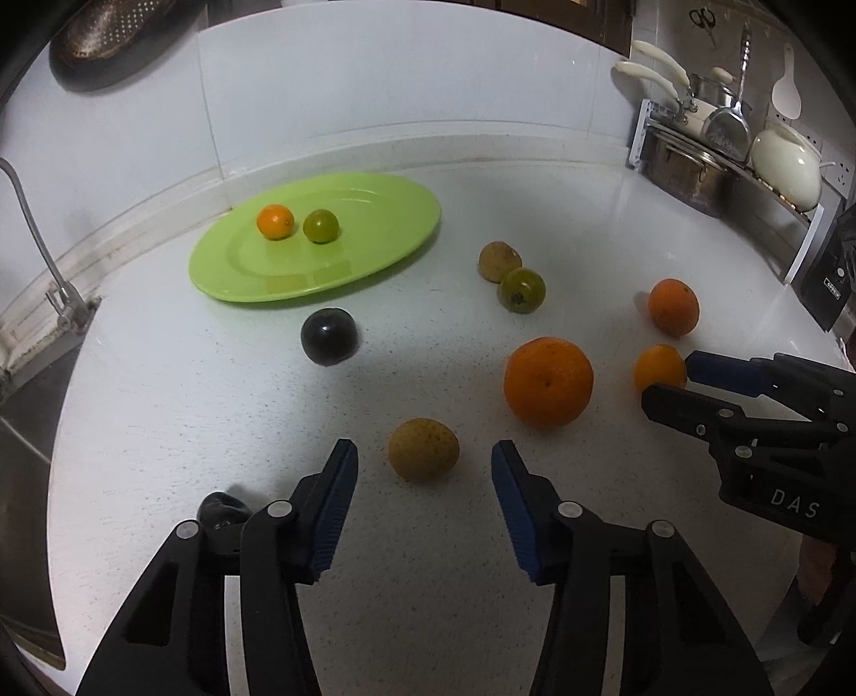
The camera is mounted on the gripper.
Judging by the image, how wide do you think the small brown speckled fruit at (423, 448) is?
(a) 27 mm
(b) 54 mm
(a)
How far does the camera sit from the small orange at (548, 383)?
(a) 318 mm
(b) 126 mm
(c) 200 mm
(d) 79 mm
(b)
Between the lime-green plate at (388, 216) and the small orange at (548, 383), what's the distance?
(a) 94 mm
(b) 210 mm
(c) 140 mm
(b)
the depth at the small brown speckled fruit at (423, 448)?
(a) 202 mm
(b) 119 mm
(b)
